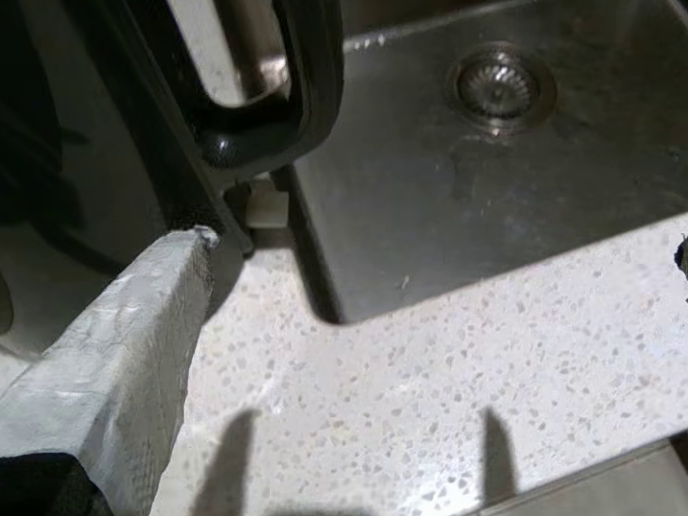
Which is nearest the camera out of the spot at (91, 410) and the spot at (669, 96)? the spot at (91, 410)
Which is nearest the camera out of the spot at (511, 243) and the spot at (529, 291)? the spot at (529, 291)
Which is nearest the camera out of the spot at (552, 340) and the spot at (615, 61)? the spot at (552, 340)
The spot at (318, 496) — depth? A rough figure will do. ~26 centimeters
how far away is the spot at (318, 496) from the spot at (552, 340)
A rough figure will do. ~13 centimeters
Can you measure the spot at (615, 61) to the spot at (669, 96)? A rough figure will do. ~7 centimeters
